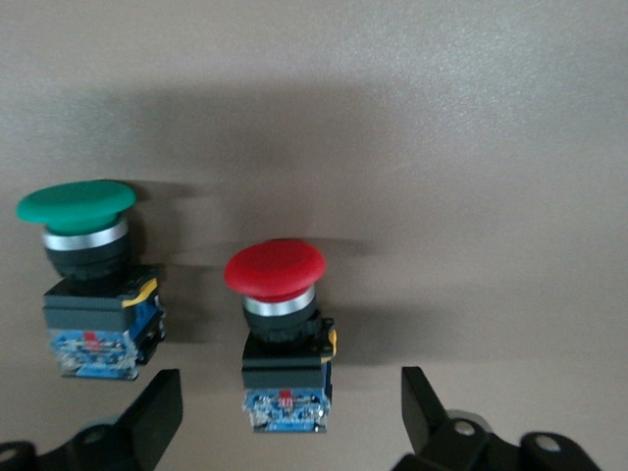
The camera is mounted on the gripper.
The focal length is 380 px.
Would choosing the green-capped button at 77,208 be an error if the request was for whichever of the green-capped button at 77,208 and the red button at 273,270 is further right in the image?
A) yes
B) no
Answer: A
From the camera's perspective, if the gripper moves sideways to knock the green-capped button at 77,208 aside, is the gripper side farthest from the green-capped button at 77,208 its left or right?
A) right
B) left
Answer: A
